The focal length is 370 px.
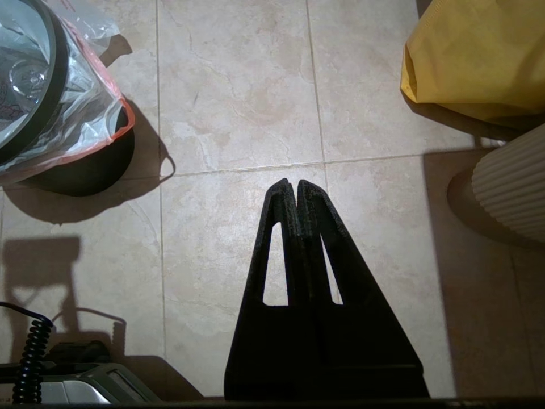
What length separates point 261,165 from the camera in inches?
26.71

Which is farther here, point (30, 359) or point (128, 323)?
point (128, 323)

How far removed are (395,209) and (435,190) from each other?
3.15 inches

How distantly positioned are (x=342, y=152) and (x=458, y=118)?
224 millimetres

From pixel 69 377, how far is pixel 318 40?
66.9 centimetres

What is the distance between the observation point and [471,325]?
61.5cm

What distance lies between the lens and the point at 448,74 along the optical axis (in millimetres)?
566

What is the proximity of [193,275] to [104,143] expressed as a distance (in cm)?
28.7

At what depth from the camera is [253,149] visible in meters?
0.683

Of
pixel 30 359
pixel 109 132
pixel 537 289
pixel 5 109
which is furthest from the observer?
pixel 537 289

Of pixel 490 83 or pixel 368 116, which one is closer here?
pixel 490 83

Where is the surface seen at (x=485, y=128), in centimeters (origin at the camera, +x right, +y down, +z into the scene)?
(39.0, -14.0, 67.0)

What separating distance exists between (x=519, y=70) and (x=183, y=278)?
603 mm

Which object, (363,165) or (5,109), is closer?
(5,109)

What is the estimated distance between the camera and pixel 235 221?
2.179 feet

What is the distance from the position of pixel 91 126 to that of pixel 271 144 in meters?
0.321

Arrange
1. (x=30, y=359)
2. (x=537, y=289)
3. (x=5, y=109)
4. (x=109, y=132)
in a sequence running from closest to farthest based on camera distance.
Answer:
(x=30, y=359) → (x=109, y=132) → (x=5, y=109) → (x=537, y=289)

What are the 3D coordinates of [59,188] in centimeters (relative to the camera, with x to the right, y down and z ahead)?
(-35.6, -2.7, 60.2)

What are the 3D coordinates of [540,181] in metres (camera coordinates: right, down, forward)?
(0.318, -0.027, 0.433)

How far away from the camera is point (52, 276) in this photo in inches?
25.84

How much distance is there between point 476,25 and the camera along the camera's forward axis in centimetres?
49.8

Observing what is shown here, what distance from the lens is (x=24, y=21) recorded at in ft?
1.485

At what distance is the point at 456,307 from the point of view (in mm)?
622
